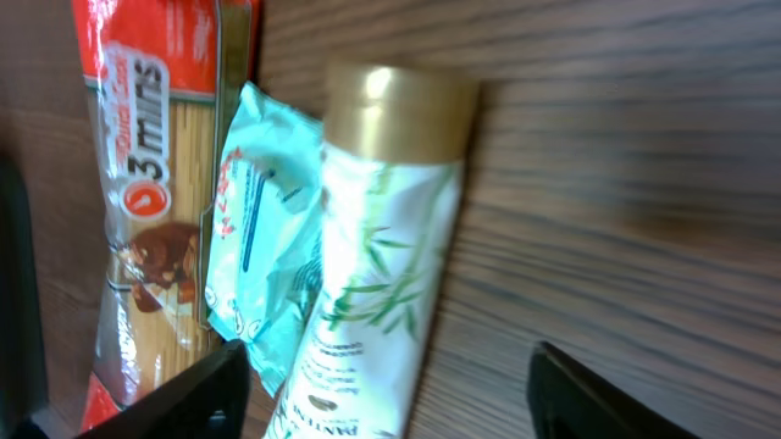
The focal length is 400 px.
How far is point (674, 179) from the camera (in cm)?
11.5
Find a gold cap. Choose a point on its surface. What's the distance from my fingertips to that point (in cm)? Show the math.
Where the fingertips would meet: pixel (386, 363), depth ≈ 9.5 cm
Gold cap: pixel (399, 111), depth ≈ 11.2 cm
Forward = object depth - fingertip depth = 11.2 - 9.5 = 1.7 cm
Right of the fingertips ≈ 0.4 cm
Down from the fingertips ≈ -6.5 cm
Straight-line distance = sqrt(forward^2 + right^2 + down^2) = sqrt(1.7^2 + 0.4^2 + (-6.5)^2) = 6.7 cm
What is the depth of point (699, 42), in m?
0.107
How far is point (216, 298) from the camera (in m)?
0.195
